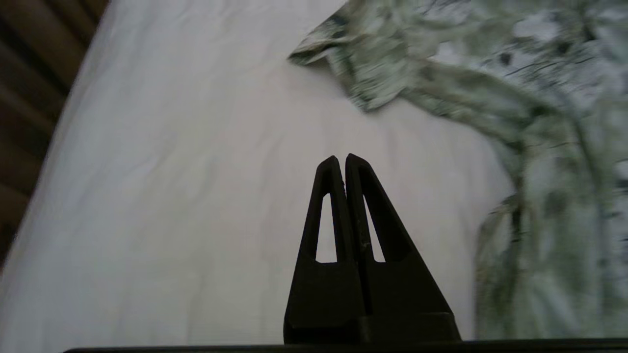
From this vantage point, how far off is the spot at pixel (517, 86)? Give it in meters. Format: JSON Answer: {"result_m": 0.317}
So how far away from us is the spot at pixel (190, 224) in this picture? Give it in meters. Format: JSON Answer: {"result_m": 0.327}
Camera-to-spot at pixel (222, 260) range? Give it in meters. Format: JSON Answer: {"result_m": 0.307}
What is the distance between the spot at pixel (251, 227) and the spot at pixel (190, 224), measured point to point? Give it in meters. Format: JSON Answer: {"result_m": 0.066}
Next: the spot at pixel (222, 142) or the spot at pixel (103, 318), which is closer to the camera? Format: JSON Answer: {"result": "spot at pixel (103, 318)"}
